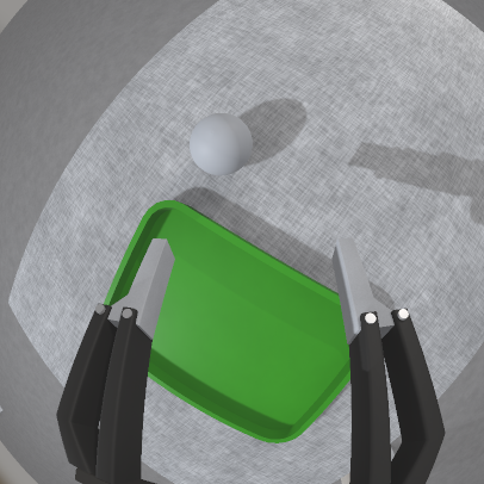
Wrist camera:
Figure out the distance from the fingertips to the ball. 10.0 cm
Please report the distance between the fingertips and the tray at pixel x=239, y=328. 13.5 cm
Find: distance between gripper tips and the spot at pixel x=326, y=266. 12.3 cm
can u tell if the spot at pixel x=213, y=23 is left or right of gripper left
How far must I push the gripper forward so the fingertips line up with the spot at pixel x=436, y=115? 16.8 cm
How far across, left or right, is the spot at pixel x=436, y=115 from the jaws? 20.6 cm to the right
Along the tool's pointing axis, how far past the tip is the spot at pixel x=213, y=23? 28.4 cm
